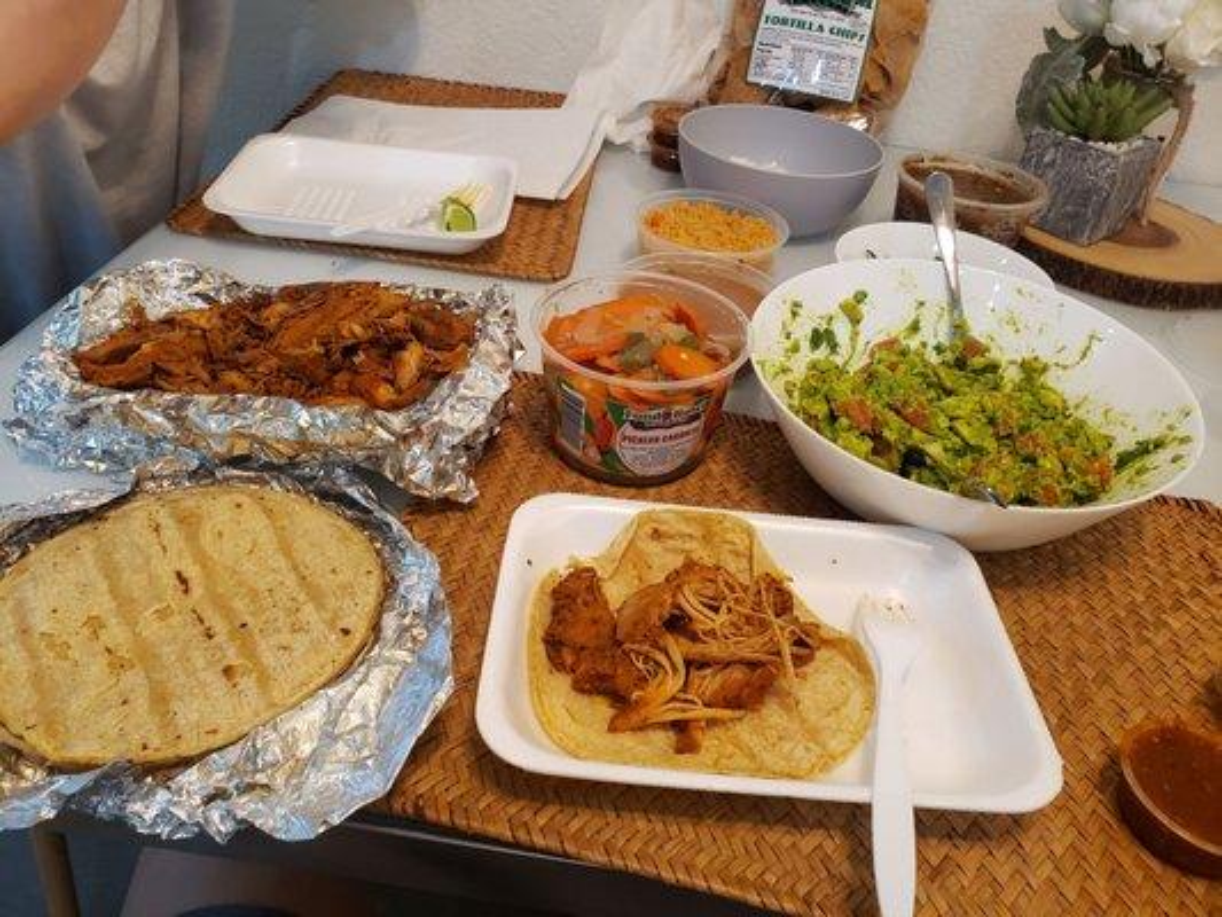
<question>Camera-to-point (19, 578) range?</question>
<answer>Approx. 65.0 cm</answer>
<question>camera to the styrofoam tray with taco distance pls</question>
<answer>Approx. 64.7 cm</answer>
<question>Who's closer to the camera, the white styrofoam container near (828, 576) or the woven placemat near (500, 255)?</question>
<answer>The white styrofoam container</answer>
<question>How far are the white bowl of guacamole near (968, 402) and the styrofoam tray with taco near (748, 656) from each other?</question>
<answer>Approx. 20.0 cm</answer>
<question>How far away from the viewer does the shredded pork meat near (294, 347) sit?</question>
<answer>Approx. 76.6 cm</answer>
<question>depth of the white bowl of guacamole near (968, 402)</question>
<answer>Approx. 75.0 cm</answer>
